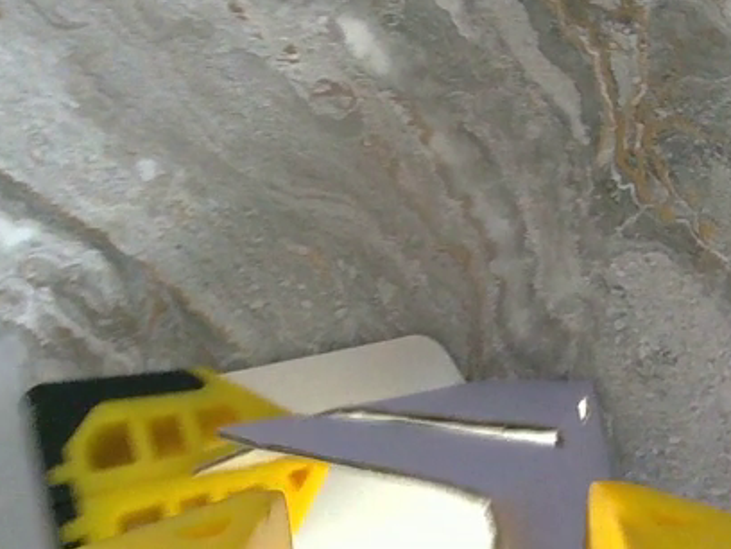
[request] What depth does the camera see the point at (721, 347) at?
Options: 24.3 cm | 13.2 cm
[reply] 24.3 cm
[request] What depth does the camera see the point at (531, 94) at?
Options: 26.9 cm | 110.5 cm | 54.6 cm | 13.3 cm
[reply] 26.9 cm
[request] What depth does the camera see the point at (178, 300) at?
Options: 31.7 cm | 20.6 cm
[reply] 31.7 cm
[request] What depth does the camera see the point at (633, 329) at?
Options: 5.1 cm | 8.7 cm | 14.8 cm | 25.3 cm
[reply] 25.3 cm
